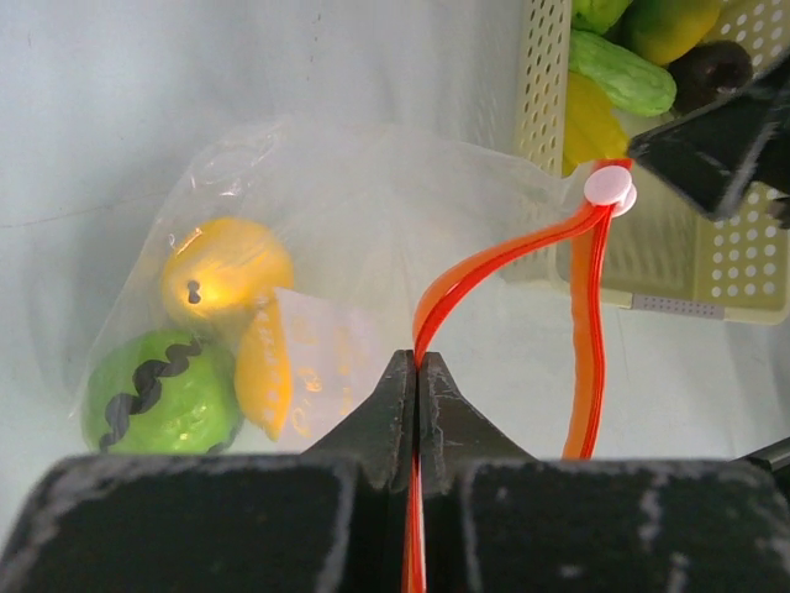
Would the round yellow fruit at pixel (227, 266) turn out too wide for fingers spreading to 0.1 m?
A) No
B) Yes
A
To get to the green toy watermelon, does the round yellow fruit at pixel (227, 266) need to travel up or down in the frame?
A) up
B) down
B
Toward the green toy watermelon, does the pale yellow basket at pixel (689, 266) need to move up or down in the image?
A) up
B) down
B
